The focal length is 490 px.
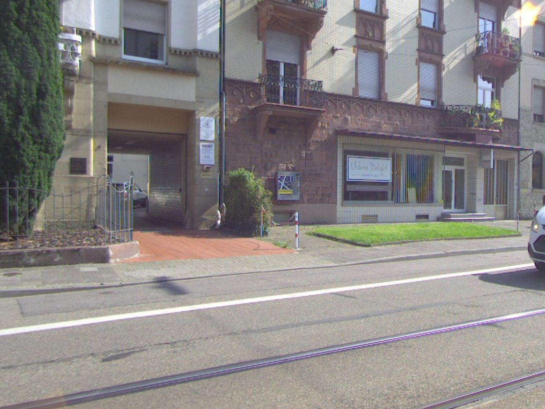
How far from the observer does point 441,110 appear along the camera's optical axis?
21923 mm

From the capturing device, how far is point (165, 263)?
1000 cm

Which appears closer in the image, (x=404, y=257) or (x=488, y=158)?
(x=404, y=257)

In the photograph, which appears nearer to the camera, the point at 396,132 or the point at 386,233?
the point at 386,233

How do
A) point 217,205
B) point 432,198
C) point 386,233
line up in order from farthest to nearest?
point 432,198, point 217,205, point 386,233

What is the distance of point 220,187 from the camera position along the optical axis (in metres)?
16.9

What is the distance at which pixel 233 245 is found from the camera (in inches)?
486

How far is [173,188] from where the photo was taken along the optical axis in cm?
2076

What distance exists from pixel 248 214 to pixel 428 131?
36.5 feet

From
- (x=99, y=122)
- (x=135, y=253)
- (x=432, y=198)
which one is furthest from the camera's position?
(x=432, y=198)

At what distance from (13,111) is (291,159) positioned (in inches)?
413

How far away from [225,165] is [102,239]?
24.4ft

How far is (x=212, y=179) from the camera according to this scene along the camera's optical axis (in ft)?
55.8

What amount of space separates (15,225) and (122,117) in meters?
7.04

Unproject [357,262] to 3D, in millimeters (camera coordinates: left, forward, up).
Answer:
(-1863, 10552, -1220)

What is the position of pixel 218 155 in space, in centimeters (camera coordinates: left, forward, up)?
(183, 1726, 165)

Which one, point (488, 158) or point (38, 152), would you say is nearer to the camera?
point (38, 152)

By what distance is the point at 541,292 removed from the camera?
22.7 ft

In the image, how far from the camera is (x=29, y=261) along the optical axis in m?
9.51

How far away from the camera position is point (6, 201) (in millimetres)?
9776

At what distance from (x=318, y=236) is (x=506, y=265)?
5.75 m

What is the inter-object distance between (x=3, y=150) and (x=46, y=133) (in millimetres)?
789

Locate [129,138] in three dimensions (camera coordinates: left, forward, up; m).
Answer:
(5.72, 20.50, 2.58)
